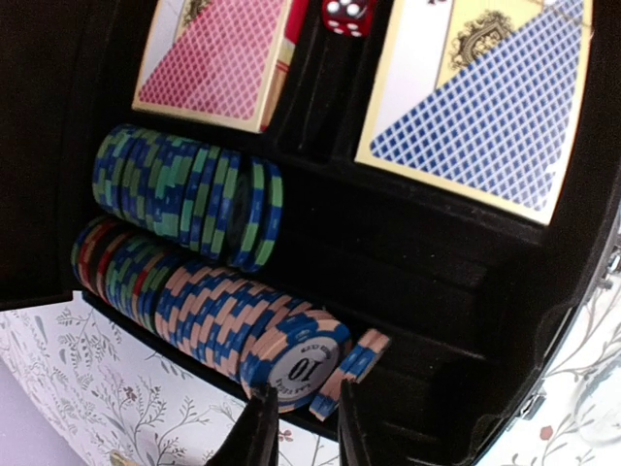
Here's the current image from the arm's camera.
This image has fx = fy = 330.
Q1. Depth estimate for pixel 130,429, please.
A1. 22.1 centimeters.

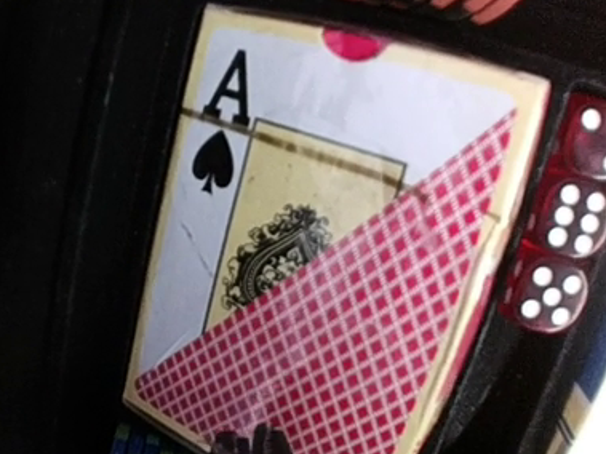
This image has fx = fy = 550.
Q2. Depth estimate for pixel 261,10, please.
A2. 9.6 centimeters.

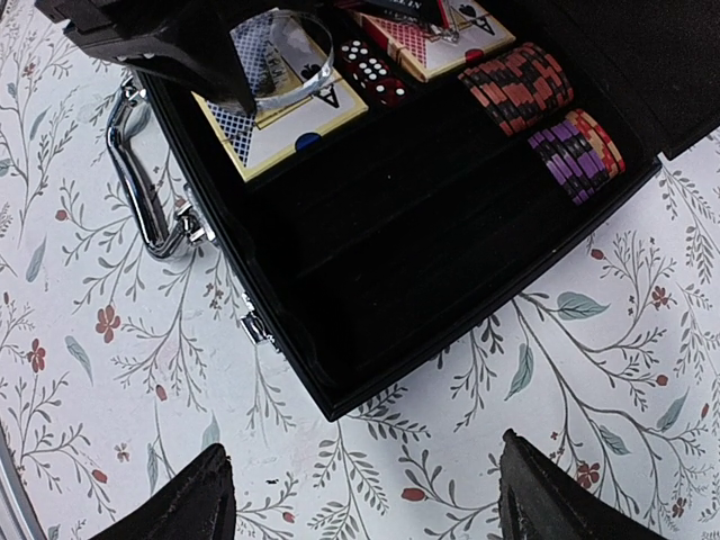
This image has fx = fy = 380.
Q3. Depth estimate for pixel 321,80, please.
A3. 16.5 centimeters.

